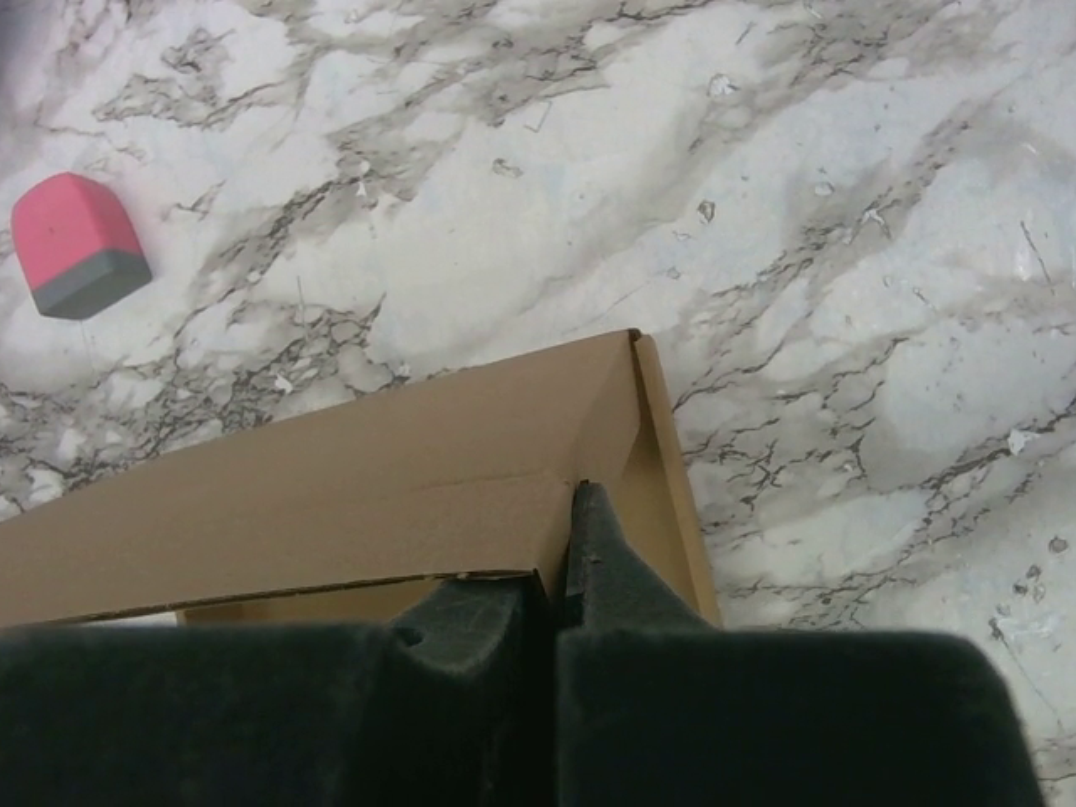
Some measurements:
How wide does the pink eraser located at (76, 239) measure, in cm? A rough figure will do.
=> About 5 centimeters across.
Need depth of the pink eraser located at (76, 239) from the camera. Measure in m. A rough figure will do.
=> Looks like 0.30 meters.
